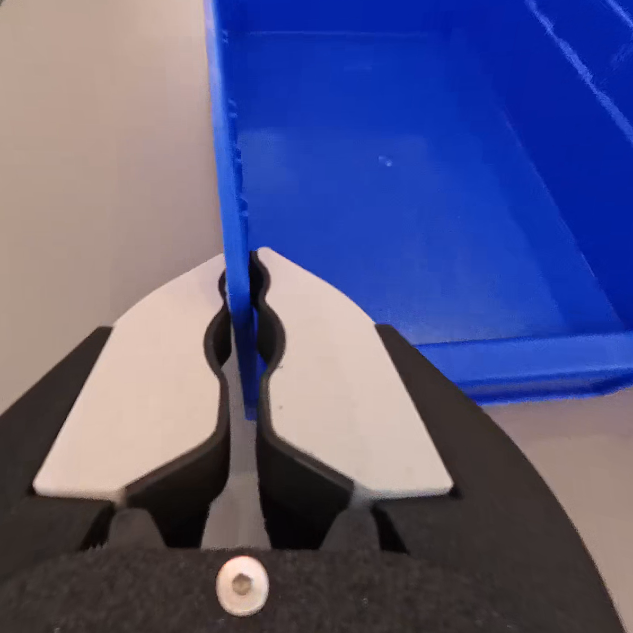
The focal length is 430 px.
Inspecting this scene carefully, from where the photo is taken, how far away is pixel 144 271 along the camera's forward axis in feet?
0.65

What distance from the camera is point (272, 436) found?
2.81 inches

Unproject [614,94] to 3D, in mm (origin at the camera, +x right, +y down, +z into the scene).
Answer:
(143, -112, 233)

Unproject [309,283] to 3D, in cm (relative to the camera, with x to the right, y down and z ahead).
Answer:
(-0.3, -0.9, 11.0)

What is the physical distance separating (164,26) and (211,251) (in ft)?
0.67

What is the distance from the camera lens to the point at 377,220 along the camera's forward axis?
0.792 ft

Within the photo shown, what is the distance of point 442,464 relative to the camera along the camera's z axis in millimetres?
72

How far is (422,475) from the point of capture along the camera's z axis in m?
0.07

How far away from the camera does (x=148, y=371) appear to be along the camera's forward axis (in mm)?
79

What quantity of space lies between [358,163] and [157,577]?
0.24m

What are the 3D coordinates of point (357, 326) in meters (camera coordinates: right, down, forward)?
(0.007, 0.002, 0.098)

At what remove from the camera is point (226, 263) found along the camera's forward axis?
0.362 ft

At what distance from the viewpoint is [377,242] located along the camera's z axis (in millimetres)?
235

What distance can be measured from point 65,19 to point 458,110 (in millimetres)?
285

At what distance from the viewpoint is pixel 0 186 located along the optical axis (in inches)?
7.93
